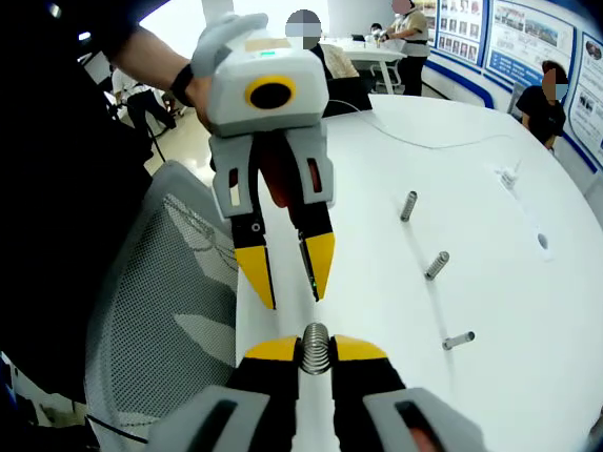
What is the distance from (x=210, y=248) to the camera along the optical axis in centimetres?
32.3

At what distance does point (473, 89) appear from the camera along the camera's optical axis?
1.74 metres

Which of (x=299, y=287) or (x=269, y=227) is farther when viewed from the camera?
(x=269, y=227)

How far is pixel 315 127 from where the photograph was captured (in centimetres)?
14.9

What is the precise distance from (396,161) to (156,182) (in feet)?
1.43

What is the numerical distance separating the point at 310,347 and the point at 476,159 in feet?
1.90

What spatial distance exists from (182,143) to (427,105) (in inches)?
104.29

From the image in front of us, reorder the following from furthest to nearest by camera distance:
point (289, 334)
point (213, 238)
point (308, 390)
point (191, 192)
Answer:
point (213, 238)
point (191, 192)
point (289, 334)
point (308, 390)

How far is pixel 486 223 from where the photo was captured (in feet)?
0.98

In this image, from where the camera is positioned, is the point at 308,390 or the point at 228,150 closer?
the point at 228,150

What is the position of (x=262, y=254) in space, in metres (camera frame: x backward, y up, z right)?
(-0.142, -0.019, -0.025)

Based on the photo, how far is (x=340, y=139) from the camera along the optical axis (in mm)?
491

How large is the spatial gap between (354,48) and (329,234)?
228.5 centimetres

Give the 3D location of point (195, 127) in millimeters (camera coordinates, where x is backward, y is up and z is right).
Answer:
(-2585, 1353, -1476)

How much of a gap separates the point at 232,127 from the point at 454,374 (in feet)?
1.11

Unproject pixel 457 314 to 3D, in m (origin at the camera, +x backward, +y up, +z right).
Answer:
(-0.223, -0.117, 0.205)

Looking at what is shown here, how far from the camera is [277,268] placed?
0.30 metres

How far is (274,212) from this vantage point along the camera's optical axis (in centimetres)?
36.9

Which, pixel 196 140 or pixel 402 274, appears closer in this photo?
pixel 402 274

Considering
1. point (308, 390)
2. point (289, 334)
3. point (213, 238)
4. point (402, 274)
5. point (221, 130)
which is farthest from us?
point (213, 238)

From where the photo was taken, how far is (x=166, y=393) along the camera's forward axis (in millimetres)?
160

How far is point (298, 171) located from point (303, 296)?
0.587 feet

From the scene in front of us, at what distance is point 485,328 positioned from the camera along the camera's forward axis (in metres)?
0.20
